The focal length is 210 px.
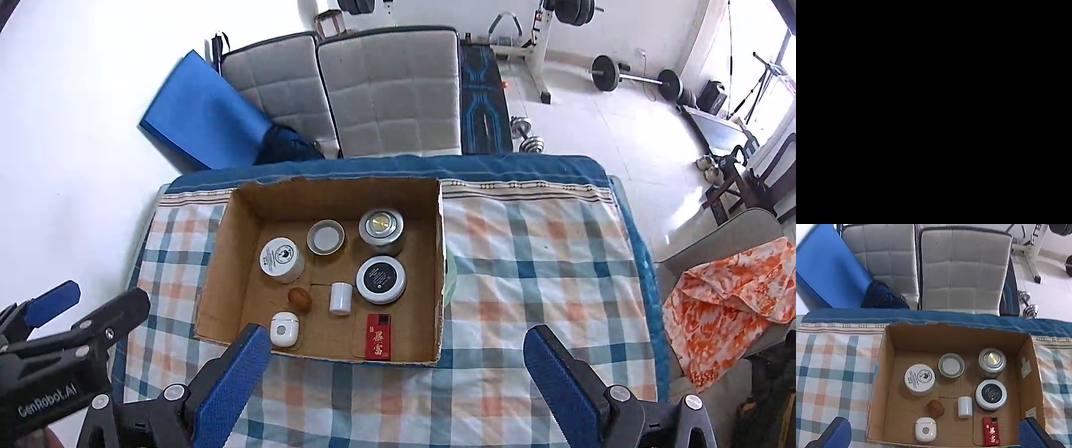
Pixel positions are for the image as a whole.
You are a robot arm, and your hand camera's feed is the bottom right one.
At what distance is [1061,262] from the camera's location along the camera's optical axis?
7.067 ft

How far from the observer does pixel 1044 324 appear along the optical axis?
0.582 meters

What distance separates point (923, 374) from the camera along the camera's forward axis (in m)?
0.449

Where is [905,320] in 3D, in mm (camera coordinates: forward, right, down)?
(586, -84, -46)

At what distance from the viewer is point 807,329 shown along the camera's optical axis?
56.3 cm

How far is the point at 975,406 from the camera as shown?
1.468ft

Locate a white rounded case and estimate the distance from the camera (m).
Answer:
[926, 429], 0.392 m

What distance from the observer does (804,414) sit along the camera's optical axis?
0.420 metres

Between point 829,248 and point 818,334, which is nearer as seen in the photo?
point 818,334

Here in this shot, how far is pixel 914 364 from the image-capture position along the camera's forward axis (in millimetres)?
505

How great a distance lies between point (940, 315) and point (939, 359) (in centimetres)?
14.6

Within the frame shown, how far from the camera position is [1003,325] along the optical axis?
576mm

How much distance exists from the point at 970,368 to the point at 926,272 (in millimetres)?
530

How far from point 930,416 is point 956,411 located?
0.200ft

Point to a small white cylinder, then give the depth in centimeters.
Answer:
(965, 406), 42.6 centimeters

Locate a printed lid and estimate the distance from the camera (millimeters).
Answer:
(920, 379), 441 millimeters

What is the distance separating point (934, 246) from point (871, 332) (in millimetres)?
457

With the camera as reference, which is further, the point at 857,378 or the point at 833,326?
the point at 833,326

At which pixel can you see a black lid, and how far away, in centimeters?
(991, 394), 43.6 centimeters

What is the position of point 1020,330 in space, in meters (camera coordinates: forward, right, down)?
(0.566, 0.253, -0.021)

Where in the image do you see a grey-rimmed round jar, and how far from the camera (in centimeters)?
[951, 365], 48.5 centimeters

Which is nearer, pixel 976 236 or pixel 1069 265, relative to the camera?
pixel 976 236

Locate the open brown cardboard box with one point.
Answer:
[1027,372]
